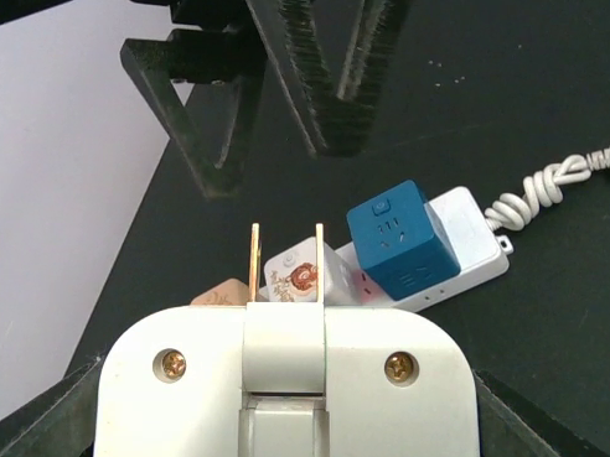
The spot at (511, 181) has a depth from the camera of 43 centimeters.
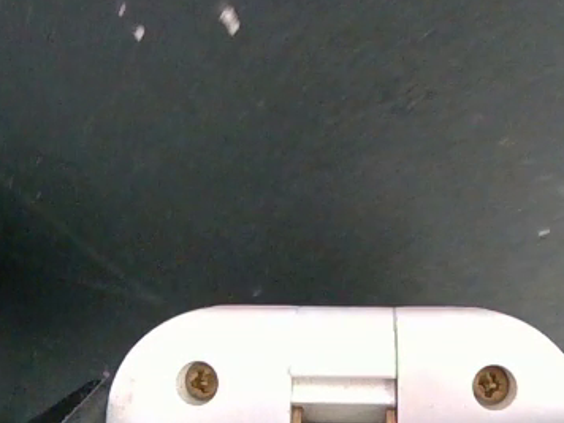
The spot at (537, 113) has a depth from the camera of 13 centimeters.
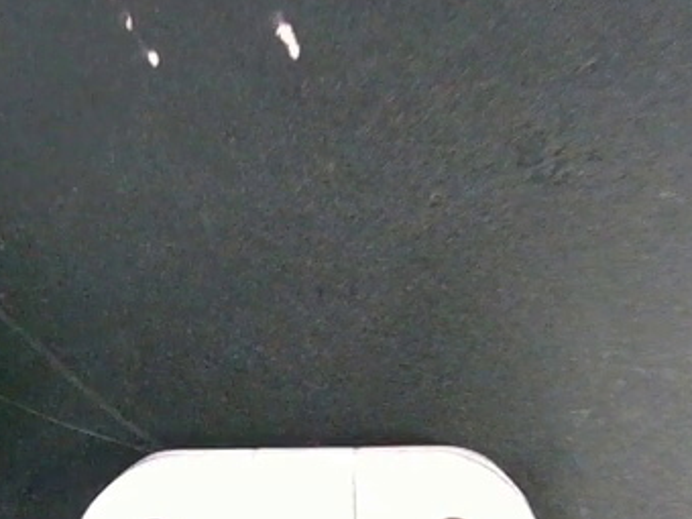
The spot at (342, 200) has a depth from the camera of 12 centimeters.
